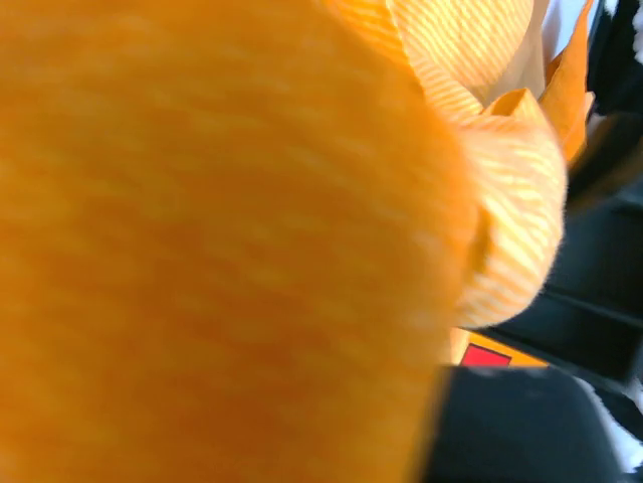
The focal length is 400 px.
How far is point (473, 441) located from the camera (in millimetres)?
29

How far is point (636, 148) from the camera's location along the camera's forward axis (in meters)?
0.126

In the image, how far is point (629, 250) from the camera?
5.04 inches

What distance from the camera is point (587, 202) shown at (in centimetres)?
13.3

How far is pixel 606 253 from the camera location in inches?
5.09

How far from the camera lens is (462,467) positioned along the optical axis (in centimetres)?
2.8

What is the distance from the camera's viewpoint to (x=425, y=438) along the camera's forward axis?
0.097 ft

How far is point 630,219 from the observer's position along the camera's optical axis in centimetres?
13.0

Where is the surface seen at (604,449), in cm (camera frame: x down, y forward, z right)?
(1.5, 2.9, 2.1)

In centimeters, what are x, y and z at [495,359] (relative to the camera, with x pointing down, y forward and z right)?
(8.8, 30.4, 13.7)

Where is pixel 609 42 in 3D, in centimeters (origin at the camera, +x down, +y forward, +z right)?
(-17.9, 34.4, 25.5)

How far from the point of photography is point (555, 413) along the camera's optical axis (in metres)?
0.031
